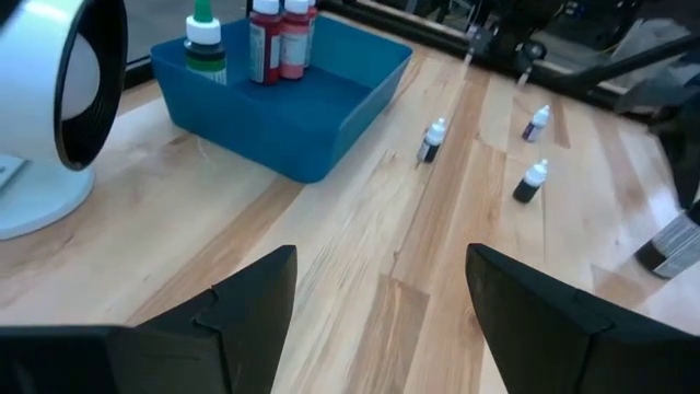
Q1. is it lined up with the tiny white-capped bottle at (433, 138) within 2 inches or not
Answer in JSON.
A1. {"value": false}

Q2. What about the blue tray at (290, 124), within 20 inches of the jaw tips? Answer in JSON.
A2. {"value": true}

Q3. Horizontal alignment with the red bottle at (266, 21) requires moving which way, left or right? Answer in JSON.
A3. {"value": "left"}

